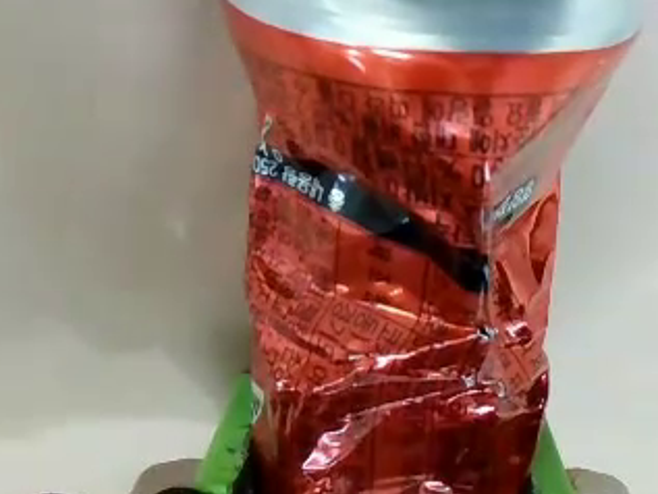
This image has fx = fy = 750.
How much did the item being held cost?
The photo can't tell us what it cost.
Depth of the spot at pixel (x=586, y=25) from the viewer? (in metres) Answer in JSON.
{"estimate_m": 0.082}
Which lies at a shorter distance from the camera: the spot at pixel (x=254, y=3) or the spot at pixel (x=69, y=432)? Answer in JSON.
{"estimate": "spot at pixel (x=254, y=3)"}
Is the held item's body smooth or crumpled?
Crumpled and dented
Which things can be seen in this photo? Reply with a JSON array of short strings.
["red can with a silver end", "green gripper fingers", "pale plain surface"]
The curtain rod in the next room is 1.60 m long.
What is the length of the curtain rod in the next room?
The curtain rod in the next room is 1.60 m long.
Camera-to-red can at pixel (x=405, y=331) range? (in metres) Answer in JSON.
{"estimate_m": 0.102}
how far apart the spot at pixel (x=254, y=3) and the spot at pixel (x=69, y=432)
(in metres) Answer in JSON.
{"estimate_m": 0.104}
